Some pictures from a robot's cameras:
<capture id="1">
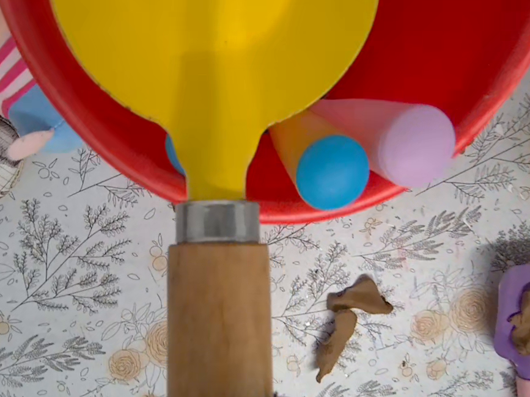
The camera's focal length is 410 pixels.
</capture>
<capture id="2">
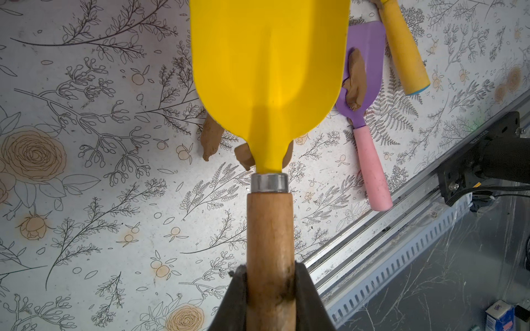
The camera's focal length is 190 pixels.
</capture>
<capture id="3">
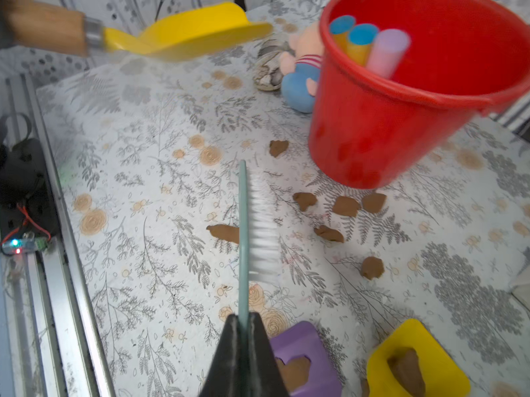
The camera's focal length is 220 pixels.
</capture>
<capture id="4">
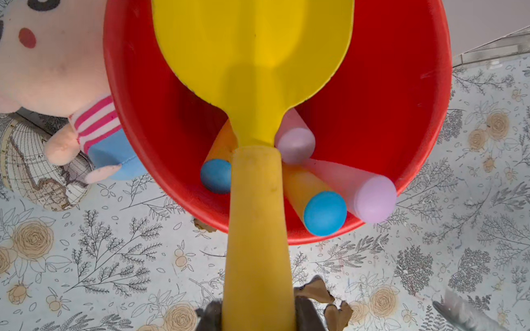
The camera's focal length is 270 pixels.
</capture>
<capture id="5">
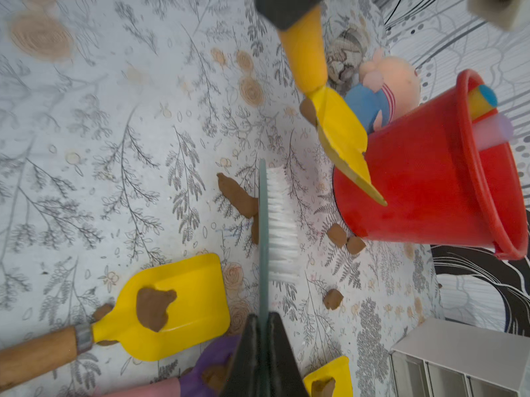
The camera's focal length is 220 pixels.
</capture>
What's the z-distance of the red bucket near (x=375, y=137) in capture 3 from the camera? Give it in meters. 0.265
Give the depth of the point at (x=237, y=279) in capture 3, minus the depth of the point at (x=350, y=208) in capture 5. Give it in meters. -0.047
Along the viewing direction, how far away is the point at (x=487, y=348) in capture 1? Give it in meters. 0.396
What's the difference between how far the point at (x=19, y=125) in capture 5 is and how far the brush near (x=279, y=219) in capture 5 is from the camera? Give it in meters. 0.045
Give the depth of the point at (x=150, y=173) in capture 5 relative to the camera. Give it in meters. 0.210
